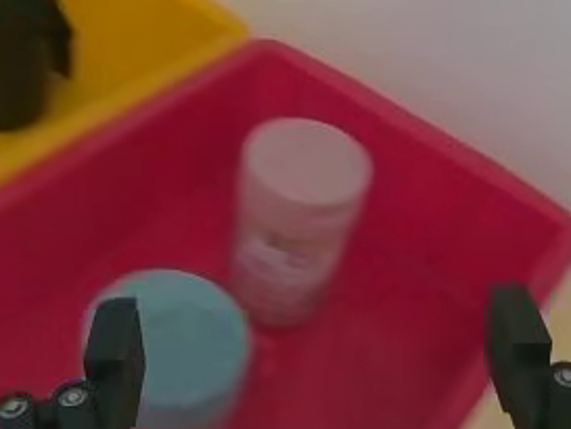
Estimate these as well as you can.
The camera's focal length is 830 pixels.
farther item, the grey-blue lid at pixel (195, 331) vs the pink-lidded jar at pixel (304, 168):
the pink-lidded jar
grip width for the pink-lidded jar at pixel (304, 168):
4cm
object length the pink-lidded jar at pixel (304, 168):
9cm
